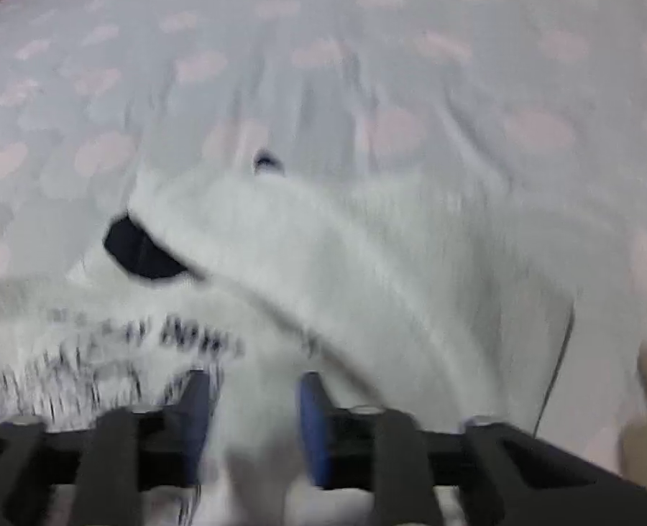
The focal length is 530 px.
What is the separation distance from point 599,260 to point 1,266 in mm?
573

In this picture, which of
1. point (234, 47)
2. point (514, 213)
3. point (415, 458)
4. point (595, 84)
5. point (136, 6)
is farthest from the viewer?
point (136, 6)

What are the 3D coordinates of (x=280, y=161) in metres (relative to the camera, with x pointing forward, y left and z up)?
(0.529, 0.043, 0.102)

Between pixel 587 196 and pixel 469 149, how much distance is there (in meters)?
0.129

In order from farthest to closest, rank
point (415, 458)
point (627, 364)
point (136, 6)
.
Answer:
point (136, 6) > point (627, 364) > point (415, 458)

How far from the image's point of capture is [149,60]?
74.6cm

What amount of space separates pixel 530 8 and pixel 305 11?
0.363 metres

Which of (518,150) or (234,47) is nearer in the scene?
(518,150)

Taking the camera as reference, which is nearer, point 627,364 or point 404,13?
point 627,364

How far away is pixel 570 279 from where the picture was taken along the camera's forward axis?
0.410 metres

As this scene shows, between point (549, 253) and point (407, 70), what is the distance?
0.316m

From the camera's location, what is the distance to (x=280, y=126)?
0.572 m

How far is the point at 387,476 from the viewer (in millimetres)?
73

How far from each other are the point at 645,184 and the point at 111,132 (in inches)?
24.23

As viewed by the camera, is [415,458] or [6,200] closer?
[415,458]

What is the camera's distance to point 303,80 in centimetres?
63.6

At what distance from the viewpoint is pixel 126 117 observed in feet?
2.087

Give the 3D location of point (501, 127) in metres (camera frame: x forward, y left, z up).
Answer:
(0.540, -0.193, 0.142)

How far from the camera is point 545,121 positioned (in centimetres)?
54.0

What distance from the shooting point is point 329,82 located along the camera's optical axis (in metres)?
0.626

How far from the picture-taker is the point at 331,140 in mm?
544

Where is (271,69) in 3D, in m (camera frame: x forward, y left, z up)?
(0.666, 0.065, 0.253)

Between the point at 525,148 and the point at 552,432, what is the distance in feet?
0.998
